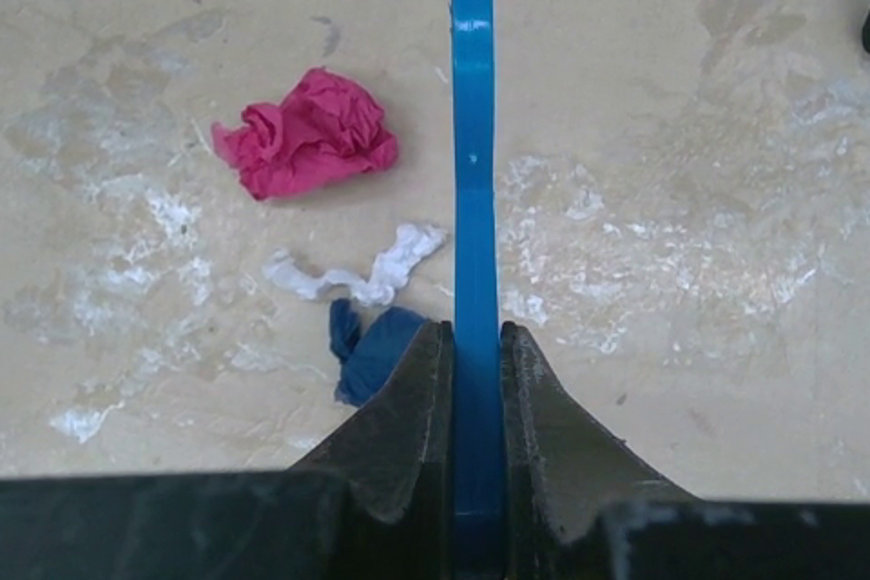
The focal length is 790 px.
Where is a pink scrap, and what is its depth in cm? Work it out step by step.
Location: (314, 140)
Endpoints: (240, 180), (376, 103)
Apparent size = √((376 - 240)² + (180 - 103)²) = 156 px
Actual size ≈ 6.6 cm
Distance from the camera = focal length · actual size / apparent size = 790 · 6.6 / 156 = 33.4 cm
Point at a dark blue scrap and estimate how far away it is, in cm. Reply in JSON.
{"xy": [367, 348], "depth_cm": 33.0}
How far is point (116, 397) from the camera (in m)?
0.35
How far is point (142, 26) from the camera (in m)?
0.37
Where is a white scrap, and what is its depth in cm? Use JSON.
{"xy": [421, 240], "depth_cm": 34.8}
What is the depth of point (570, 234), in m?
0.35
